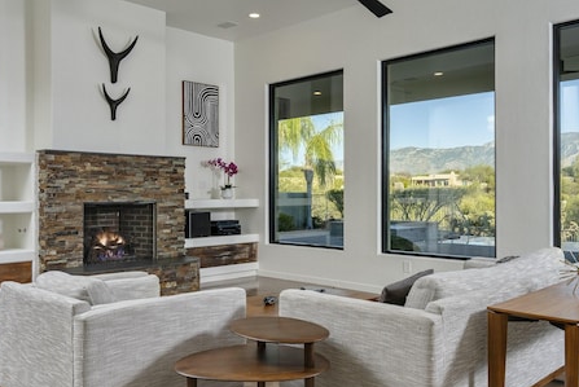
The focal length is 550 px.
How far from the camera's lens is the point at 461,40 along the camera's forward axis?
5.59 m

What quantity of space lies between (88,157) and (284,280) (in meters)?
2.94

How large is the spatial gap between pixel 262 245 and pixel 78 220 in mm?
2639

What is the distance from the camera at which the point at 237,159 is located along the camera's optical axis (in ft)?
26.4

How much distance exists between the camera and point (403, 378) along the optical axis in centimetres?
228

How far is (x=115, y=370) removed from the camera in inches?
93.7

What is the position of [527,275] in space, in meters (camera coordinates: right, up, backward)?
(1.30, -0.45, -2.97)

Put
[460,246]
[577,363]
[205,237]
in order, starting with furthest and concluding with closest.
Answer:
[205,237] → [460,246] → [577,363]

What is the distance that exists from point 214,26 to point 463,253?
170 inches

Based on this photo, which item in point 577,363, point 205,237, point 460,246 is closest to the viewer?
point 577,363

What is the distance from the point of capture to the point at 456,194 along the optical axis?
19.2 ft

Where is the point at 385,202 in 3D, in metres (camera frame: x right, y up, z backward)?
(1.12, -0.11, -6.37)

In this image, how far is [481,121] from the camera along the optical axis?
565cm

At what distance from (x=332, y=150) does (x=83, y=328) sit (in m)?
5.05

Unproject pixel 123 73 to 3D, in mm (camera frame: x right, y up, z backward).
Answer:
(-1920, 1396, -6396)

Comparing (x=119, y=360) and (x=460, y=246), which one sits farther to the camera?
(x=460, y=246)

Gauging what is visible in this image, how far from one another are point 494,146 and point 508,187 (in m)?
0.49

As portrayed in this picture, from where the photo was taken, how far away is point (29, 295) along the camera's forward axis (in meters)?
2.64

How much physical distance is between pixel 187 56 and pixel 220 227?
239 cm

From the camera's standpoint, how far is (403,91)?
20.5ft

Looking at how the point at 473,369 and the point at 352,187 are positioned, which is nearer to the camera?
the point at 473,369

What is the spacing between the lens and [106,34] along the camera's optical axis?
626 cm

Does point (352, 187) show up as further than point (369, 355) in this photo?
Yes
